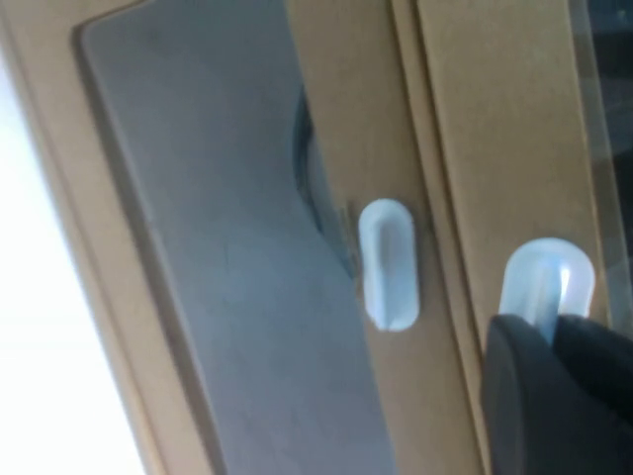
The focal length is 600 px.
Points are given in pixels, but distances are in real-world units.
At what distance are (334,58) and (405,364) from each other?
0.09m

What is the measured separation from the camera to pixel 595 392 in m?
0.10

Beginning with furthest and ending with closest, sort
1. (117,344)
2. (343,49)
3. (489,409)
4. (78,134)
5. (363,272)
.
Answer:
(117,344)
(78,134)
(363,272)
(343,49)
(489,409)

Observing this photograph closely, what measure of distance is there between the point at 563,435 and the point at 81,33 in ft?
0.60

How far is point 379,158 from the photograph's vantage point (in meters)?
0.16

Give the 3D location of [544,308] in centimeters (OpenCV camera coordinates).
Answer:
(5.0, 1.3, 12.7)

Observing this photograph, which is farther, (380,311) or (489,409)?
(380,311)

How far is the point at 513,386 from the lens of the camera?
0.09 m

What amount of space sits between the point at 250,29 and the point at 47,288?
0.12 m

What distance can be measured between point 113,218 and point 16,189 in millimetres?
36

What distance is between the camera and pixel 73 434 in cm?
21.9

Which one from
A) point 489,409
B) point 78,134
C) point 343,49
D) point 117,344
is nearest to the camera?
point 489,409

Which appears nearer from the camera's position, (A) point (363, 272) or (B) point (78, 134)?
(A) point (363, 272)

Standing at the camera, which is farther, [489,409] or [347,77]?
[347,77]

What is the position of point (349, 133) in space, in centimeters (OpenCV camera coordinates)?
(1.1, -3.0, 16.0)

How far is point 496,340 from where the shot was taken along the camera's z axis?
0.350ft

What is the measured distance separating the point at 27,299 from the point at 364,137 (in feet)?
0.44

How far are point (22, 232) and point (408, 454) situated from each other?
0.499 ft

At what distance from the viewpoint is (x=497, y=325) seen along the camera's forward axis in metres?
0.11

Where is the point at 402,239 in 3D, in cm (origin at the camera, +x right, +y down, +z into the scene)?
(2.6, -0.1, 16.3)

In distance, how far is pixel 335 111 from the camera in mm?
160

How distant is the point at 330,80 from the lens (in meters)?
0.16

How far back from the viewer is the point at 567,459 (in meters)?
0.07
